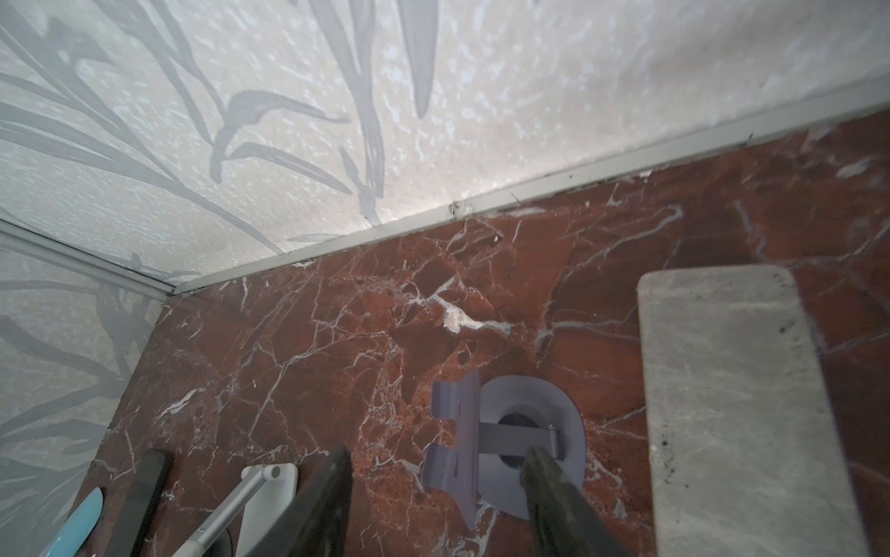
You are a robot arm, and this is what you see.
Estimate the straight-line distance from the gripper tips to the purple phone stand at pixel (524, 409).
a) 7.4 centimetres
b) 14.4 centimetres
b) 14.4 centimetres
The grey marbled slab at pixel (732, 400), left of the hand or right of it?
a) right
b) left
a) right
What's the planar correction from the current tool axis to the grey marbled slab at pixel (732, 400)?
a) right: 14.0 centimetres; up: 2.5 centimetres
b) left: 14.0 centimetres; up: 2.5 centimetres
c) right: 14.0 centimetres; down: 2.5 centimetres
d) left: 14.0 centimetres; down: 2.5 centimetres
c) right: 14.0 centimetres; down: 2.5 centimetres
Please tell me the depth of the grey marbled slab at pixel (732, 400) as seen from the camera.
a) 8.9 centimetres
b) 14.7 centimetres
b) 14.7 centimetres
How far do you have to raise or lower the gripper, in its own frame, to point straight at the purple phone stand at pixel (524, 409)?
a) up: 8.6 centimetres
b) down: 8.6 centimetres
b) down: 8.6 centimetres
